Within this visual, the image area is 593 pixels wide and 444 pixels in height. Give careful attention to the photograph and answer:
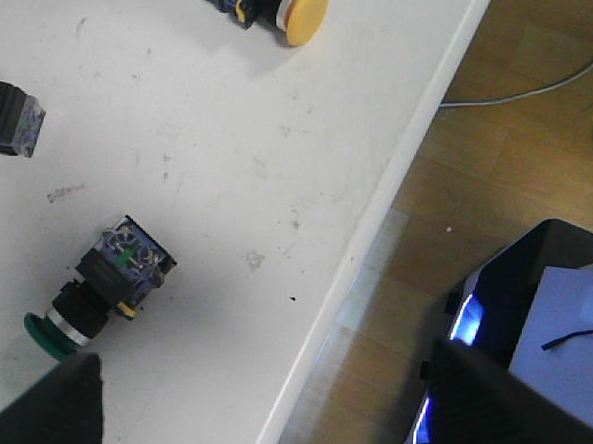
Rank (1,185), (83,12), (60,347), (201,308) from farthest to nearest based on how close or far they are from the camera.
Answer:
(83,12)
(1,185)
(201,308)
(60,347)

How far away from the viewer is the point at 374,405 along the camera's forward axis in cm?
103.5

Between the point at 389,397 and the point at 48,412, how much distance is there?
1016 mm

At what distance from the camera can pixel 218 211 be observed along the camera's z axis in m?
0.328

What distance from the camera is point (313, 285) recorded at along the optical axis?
1.037 ft

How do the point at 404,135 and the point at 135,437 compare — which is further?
the point at 404,135

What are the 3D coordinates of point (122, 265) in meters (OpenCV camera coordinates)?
(-0.091, 0.023, 0.293)

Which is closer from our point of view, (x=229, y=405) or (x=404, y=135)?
(x=229, y=405)

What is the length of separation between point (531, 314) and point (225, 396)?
1.888 ft

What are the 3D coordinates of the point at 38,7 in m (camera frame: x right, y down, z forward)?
(-0.172, -0.143, 0.366)

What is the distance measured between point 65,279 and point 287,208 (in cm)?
13.4

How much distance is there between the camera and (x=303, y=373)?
12.16 inches

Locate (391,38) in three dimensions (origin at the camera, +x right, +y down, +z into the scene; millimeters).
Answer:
(59, -114, 347)

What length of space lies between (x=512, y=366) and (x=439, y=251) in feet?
1.200

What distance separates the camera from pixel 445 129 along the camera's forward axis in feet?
3.833

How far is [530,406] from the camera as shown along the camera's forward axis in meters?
0.081

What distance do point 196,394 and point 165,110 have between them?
0.168 metres

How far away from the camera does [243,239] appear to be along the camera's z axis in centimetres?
32.4

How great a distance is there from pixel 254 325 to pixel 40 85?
0.672ft

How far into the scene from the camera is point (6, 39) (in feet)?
1.188

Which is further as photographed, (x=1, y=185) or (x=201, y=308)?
(x=1, y=185)

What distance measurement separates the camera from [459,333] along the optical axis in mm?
941

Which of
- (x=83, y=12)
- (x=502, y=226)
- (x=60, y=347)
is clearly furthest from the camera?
(x=502, y=226)
